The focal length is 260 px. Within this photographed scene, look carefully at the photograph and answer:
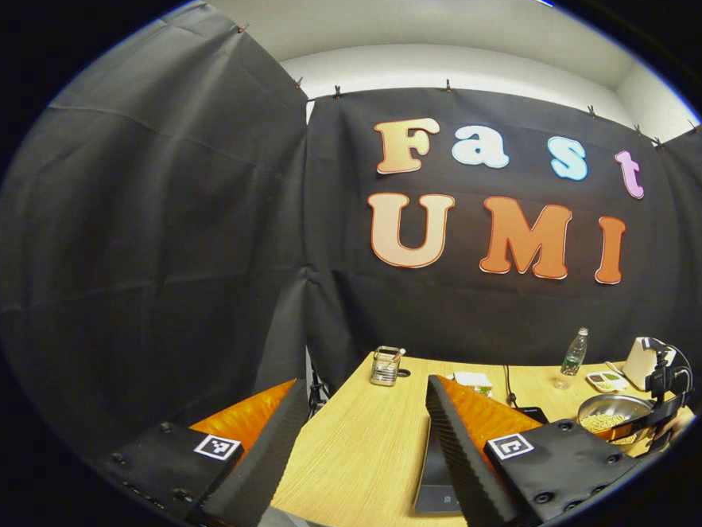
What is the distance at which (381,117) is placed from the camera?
92.6 centimetres

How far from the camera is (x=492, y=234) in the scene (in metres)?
0.814

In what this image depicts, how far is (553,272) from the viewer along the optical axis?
739 mm

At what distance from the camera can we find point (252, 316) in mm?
767

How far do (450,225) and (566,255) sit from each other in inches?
19.60

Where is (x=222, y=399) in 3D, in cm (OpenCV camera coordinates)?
(-40.1, 46.2, 60.0)

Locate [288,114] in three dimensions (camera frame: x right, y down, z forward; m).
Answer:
(-0.275, -0.727, 0.898)

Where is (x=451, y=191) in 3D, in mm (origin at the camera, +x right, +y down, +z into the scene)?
(366, -302, 847)

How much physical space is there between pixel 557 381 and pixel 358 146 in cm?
124.9

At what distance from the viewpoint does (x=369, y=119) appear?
942 mm

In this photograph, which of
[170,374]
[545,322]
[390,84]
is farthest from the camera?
[390,84]

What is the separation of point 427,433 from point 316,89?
69.09 inches

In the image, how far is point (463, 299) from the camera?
2.814 ft

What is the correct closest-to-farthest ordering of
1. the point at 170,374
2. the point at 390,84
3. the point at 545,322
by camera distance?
the point at 170,374 < the point at 545,322 < the point at 390,84

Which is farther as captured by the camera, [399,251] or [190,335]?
[399,251]

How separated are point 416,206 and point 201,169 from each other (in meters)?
0.726

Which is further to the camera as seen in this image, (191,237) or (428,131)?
(428,131)

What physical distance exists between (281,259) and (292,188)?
33.3 cm

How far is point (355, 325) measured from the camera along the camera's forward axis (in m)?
1.004

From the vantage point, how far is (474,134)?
2.664 ft

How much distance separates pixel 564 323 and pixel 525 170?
0.702m

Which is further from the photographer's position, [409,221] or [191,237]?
[409,221]

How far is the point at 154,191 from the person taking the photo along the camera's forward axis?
1.441ft
